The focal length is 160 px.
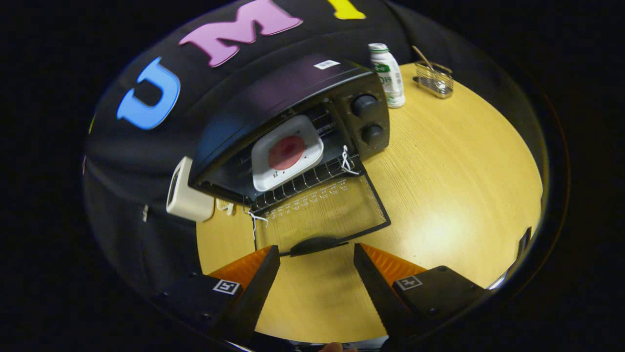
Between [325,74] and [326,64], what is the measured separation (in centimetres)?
4.6

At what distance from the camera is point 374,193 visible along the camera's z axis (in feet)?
0.877

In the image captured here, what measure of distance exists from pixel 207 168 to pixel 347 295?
346 millimetres

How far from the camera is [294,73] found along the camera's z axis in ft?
0.660

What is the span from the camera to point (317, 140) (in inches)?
10.75

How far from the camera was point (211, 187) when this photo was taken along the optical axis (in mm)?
245

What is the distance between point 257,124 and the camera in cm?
17.2

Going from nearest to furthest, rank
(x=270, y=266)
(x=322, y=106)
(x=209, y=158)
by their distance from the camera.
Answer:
(x=270, y=266) → (x=322, y=106) → (x=209, y=158)

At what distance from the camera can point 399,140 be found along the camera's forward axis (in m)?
0.282

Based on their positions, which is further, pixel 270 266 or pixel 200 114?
pixel 200 114

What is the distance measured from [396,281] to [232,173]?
0.352 metres

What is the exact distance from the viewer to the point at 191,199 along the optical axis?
15.08 inches

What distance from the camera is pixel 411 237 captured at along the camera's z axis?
0.218 m

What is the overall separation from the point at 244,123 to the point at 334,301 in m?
0.387

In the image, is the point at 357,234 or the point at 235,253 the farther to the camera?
the point at 235,253

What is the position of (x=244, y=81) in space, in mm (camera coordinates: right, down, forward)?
(-246, -394, 401)

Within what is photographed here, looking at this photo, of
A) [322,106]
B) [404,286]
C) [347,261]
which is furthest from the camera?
[347,261]

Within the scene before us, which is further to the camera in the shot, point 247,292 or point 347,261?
point 347,261

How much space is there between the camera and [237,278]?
7.8 cm

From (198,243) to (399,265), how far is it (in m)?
0.699

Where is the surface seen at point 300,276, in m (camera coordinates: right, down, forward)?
(-0.033, 0.224, 0.275)

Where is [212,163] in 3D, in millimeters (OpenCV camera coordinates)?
(-150, -31, 193)

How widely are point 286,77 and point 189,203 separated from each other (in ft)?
1.539
